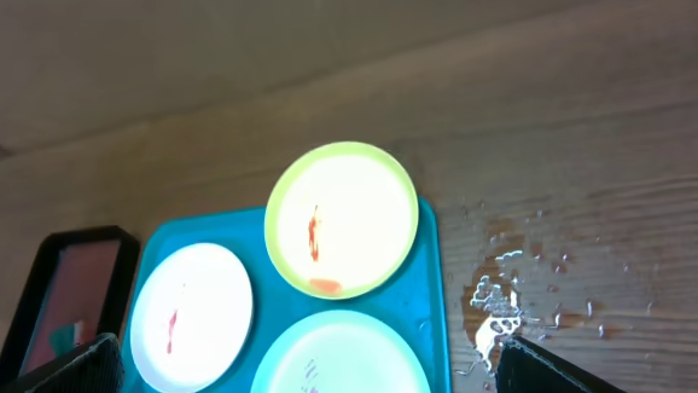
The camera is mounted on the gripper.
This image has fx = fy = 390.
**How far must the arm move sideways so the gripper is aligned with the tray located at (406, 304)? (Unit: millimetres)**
101 millimetres to the right

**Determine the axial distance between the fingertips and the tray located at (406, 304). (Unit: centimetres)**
26.4 centimetres

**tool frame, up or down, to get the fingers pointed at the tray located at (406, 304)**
down

